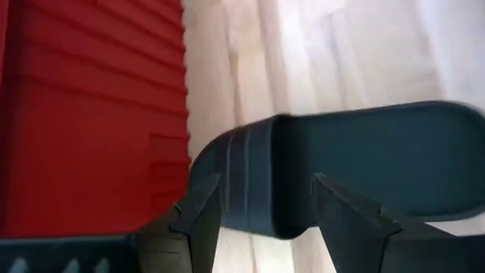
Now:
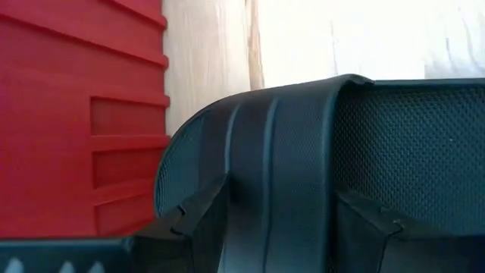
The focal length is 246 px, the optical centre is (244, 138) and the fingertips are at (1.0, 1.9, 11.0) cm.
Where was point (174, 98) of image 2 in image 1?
[193, 134]
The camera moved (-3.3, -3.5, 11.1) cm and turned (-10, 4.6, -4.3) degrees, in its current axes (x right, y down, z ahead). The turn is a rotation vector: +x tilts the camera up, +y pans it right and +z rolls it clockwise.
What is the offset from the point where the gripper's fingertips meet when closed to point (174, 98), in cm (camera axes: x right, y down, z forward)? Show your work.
In image 1: (193, 134)
Lens distortion: small, but the shift is too small to rely on once the turn is undone
Depth by eye ≈ 19.4 cm
Right of the camera = (x − centre x) × depth ÷ focal length = (174 − 244) × 19.4 ÷ 246 = -5.5 cm
Down from the camera = (y − centre y) × depth ÷ focal length = (98 − 138) × 19.4 ÷ 246 = -3.2 cm
Offset = (right, down, depth) − fingertips = (-5.5, -3.2, 19.4) − (1.0, 1.9, 11.0) = (-6.5, -5.1, 8.4) cm
Between the fingers? no
